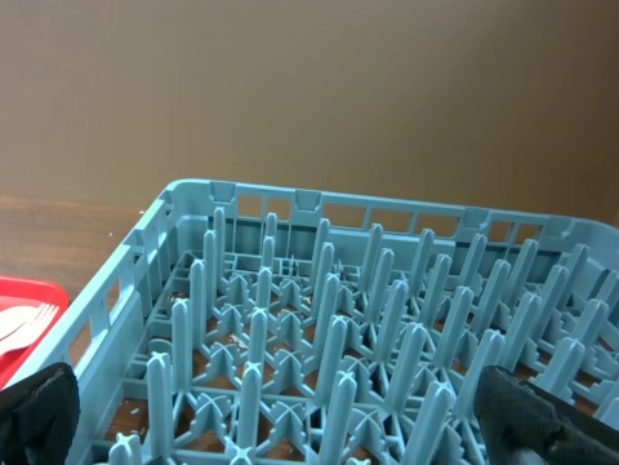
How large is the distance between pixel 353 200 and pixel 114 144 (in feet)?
1.15

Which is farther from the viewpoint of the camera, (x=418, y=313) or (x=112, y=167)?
(x=112, y=167)

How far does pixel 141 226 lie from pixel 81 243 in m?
0.22

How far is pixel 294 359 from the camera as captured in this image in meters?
0.34

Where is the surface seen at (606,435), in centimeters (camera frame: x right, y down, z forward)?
(4.5, 3.1, 6.7)

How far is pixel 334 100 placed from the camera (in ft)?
1.83

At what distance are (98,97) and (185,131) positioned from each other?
4.79 inches

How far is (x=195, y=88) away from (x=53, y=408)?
0.52 metres

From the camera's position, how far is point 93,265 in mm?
455

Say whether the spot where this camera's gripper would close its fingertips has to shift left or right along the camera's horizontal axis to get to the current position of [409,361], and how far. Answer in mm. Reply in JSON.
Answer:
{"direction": "right", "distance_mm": 79}

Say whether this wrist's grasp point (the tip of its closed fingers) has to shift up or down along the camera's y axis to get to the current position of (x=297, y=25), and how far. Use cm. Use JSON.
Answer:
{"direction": "up", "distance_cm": 29.1}

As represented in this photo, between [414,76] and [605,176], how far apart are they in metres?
0.32

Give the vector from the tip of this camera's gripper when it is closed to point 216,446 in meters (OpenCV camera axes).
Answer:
(-0.055, 0.109, 0.181)

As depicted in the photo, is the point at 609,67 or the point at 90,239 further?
the point at 609,67

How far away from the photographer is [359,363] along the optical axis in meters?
0.35

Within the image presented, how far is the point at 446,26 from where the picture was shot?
0.53 meters

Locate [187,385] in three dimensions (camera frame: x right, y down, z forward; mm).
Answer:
(-90, 112, 301)

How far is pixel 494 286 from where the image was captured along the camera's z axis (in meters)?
0.42

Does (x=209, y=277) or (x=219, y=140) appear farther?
(x=219, y=140)

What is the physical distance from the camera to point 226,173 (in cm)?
59.1

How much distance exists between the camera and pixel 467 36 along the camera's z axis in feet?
1.75

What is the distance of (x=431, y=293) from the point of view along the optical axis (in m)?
0.41

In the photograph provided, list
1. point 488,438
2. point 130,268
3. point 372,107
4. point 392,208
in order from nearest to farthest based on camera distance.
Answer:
point 488,438
point 130,268
point 392,208
point 372,107

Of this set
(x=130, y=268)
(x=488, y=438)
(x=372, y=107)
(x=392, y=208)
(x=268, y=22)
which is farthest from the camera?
(x=372, y=107)

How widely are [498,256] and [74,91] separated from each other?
576 mm

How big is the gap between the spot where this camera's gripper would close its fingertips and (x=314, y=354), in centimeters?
27.4

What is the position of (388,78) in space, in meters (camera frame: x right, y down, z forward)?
(0.101, -0.200, 0.549)
